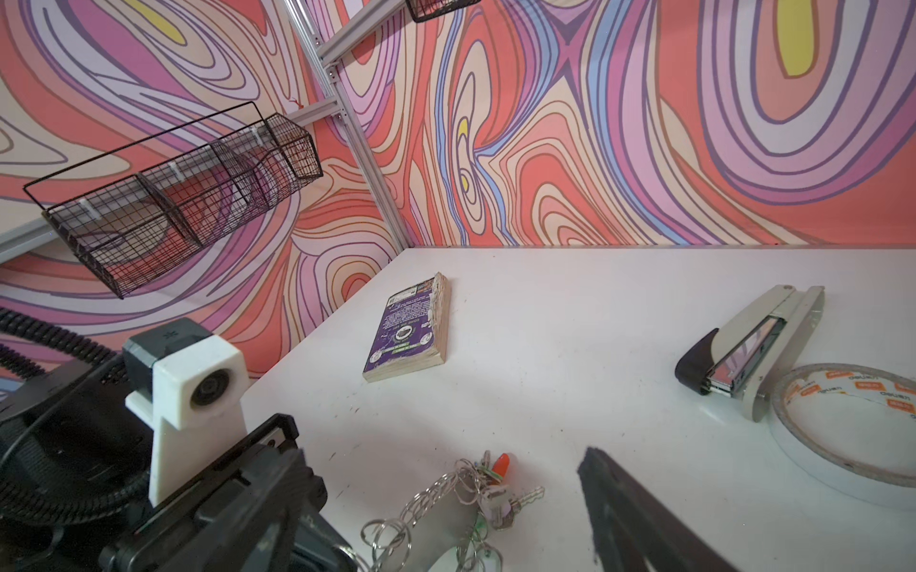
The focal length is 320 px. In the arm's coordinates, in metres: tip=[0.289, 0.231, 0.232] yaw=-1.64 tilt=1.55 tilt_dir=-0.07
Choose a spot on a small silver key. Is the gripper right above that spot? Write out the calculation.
Small silver key: at (528, 495)
Spot straight below the gripper: below the image
Gap right in the image ≈ 0.002 m
Gap up in the image ≈ 0.110 m
Image right, in the arm's axes = (cos(yaw), sin(yaw)) = (cos(-1.64), sin(-1.64)) = (-0.069, -0.998)
Image up, in the arm's axes = (-sin(yaw), cos(yaw)) = (0.998, -0.069)
Move = gap right × image right + gap up × image up = 0.002 × (-0.069, -0.998) + 0.110 × (0.998, -0.069) = (0.110, -0.010) m
Target = tip + move = (0.289, 0.231) + (0.110, -0.010) = (0.399, 0.221) m
Length of the move = √(0.110² + (-0.010)²) = 0.110 m
Lined up (within 0.02 m)? 0.110 ≥ 0.02, so no
